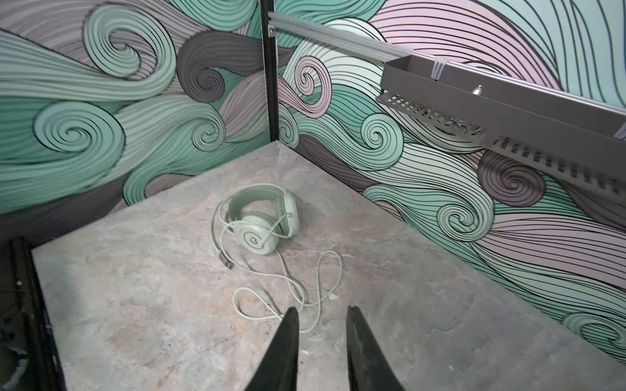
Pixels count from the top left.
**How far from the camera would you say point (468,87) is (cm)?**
roughly 40.7 centimeters

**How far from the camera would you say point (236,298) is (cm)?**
roughly 46.3 centimeters

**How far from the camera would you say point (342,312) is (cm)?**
roughly 46.4 centimeters

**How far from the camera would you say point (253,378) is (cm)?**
roughly 6.2 centimeters

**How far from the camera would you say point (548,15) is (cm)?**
roughly 33.6 centimeters

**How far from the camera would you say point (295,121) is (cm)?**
roughly 83.4 centimeters

